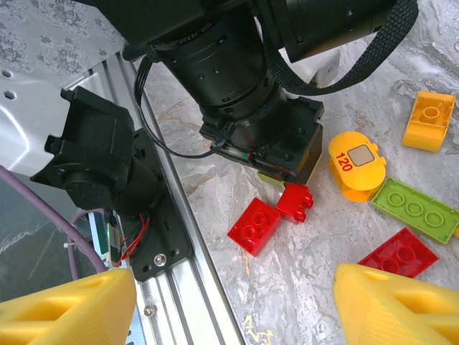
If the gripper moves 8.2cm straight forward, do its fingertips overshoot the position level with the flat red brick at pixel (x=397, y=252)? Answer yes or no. no
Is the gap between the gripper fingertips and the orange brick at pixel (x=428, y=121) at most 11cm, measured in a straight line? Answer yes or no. no
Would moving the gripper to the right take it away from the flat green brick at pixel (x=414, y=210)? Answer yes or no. no
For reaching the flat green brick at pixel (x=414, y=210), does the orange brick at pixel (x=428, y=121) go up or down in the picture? down
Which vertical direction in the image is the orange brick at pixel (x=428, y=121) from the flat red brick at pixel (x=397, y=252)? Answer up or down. up
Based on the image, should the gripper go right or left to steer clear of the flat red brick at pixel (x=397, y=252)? left
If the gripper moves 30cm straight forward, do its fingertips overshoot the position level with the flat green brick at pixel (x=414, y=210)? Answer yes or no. yes
